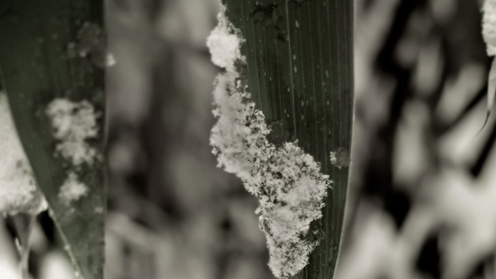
**Question:** Range to the clump of snow on leaf located at x=263, y=161 (cm)? A rough figure will do. Return JSON.
**Answer:** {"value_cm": 12}

